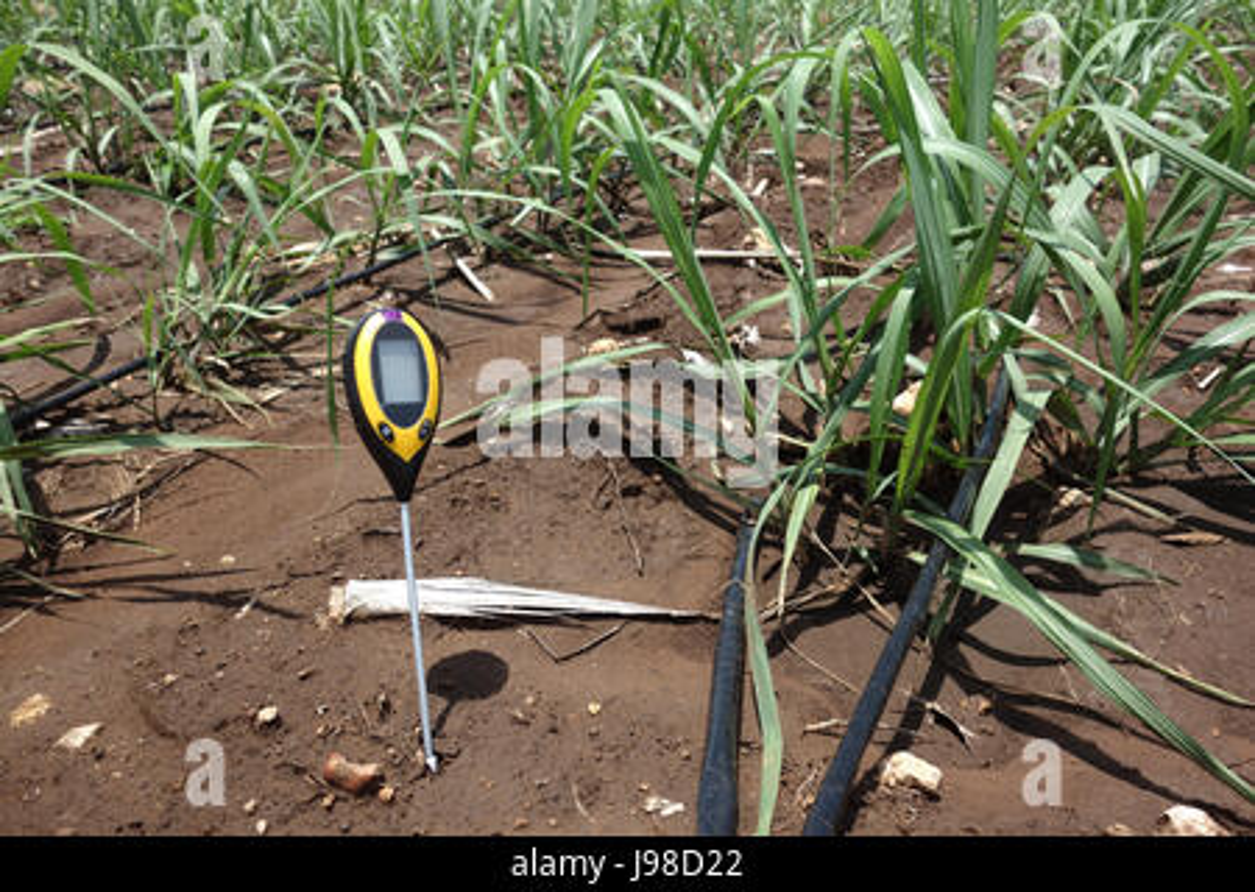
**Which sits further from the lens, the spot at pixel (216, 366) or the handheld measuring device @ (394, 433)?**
the spot at pixel (216, 366)

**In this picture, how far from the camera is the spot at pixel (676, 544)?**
~89.0 cm

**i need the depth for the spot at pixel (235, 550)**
~86.9 cm

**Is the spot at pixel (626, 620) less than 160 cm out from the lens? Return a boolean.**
true

